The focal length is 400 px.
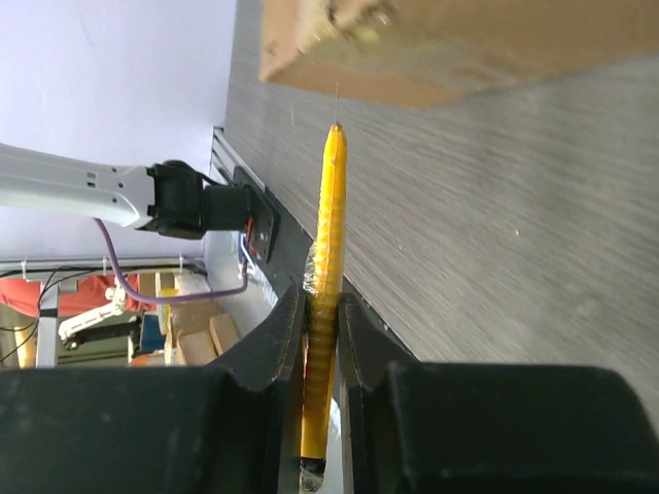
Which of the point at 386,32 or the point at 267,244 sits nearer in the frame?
the point at 386,32

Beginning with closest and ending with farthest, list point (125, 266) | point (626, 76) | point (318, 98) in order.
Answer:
point (626, 76), point (318, 98), point (125, 266)

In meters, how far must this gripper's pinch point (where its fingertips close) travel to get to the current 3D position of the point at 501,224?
0.112

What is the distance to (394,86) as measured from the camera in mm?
210

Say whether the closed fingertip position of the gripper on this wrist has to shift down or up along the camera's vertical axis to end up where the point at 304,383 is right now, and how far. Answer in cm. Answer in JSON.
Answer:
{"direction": "down", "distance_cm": 2.1}

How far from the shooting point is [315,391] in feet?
0.392

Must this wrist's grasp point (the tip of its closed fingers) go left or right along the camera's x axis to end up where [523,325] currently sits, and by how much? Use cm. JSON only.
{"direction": "right", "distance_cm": 9.7}

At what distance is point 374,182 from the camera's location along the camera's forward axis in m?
0.309

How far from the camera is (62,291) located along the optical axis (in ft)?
2.565

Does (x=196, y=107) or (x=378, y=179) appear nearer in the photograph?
(x=378, y=179)

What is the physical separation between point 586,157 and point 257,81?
1.576 feet

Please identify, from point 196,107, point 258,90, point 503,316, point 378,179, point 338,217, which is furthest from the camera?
point 196,107

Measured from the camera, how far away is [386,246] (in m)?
0.296

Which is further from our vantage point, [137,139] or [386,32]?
[137,139]

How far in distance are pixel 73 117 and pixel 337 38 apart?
71.7cm

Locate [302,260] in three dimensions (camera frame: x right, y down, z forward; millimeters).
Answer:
(-31, 15, 428)

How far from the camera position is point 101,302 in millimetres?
1350

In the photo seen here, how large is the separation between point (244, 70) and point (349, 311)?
59.1cm

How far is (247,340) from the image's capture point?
0.091m

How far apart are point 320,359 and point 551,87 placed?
0.160m

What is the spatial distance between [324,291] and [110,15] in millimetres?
736

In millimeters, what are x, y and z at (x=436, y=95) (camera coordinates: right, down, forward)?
(59, -85, 225)

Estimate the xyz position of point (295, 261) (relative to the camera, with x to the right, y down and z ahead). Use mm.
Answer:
(-40, 17, 445)

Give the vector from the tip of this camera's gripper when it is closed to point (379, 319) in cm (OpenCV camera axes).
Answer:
(3.9, 3.7, 15.6)

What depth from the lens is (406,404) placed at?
34 mm

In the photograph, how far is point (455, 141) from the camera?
0.234 m

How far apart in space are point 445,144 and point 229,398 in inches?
8.98
